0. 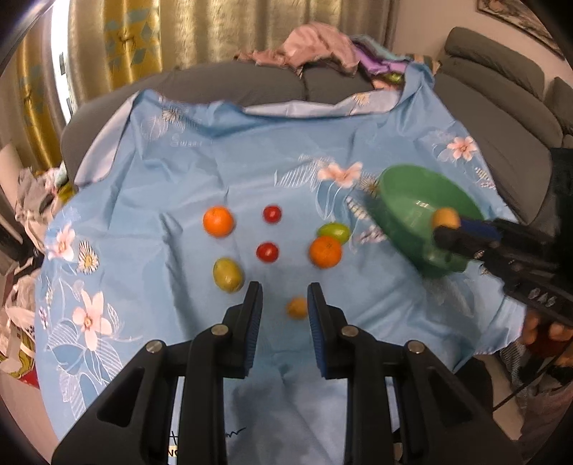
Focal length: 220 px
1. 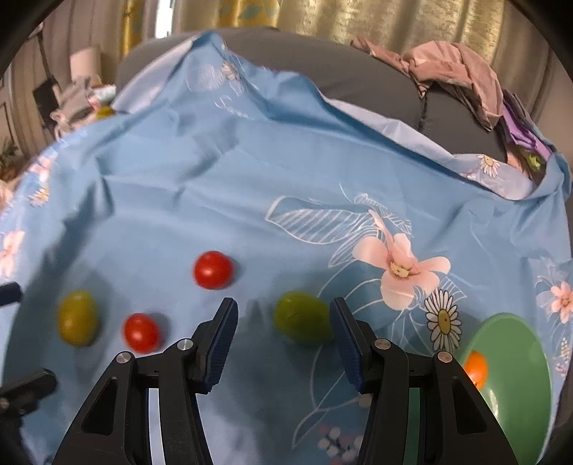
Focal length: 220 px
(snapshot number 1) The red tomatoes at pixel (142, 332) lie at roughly 4 in from the camera.
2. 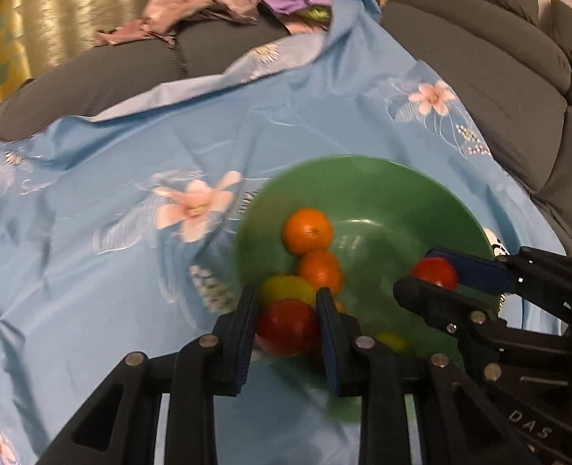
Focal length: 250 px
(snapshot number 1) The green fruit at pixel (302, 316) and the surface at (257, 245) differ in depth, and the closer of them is the green fruit at pixel (302, 316).
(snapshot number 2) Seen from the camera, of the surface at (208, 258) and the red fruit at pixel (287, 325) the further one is the surface at (208, 258).
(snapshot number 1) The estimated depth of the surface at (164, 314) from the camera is 5 in.
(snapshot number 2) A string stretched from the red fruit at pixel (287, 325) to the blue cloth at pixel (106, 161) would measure 16 in.
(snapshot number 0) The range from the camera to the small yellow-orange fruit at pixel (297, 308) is 9 in.
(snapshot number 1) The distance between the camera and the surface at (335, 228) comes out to 7 in.
